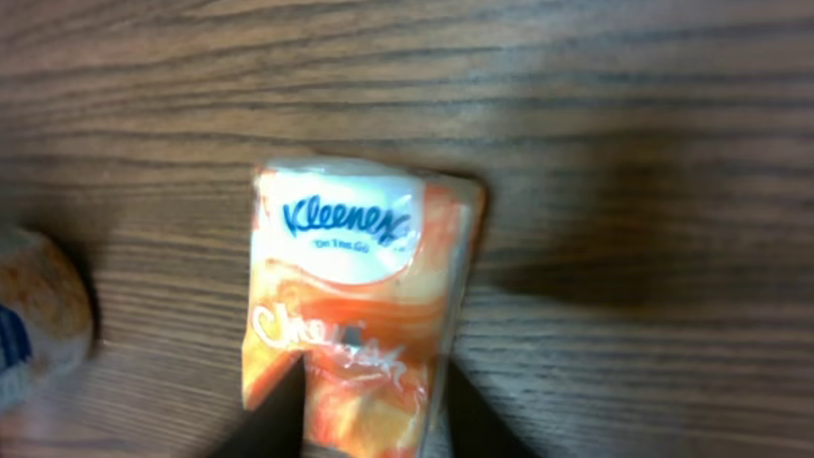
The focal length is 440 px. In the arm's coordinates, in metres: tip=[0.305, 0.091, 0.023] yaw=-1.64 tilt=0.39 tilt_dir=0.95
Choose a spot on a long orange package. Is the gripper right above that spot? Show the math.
Long orange package: pixel (363, 226)
Spot straight below the gripper: (378, 374)
Gap right in the image ≈ -0.004 m
Gap up in the image ≈ 0.032 m
Image right, in the arm's axes = (cos(yaw), sin(yaw)) = (cos(-1.64), sin(-1.64)) = (-0.069, -0.998)
Image up, in the arm's axes = (-sin(yaw), cos(yaw)) = (0.998, -0.069)
Move = gap right × image right + gap up × image up = -0.004 × (-0.069, -0.998) + 0.032 × (0.998, -0.069) = (0.032, 0.002) m
Target = tip + move = (0.305, 0.091) + (0.032, 0.002) = (0.337, 0.093) m
Distance to move = √(0.032² + 0.002²) = 0.032 m
Lined up (within 0.02 m)? 0.032 ≥ 0.02, so no
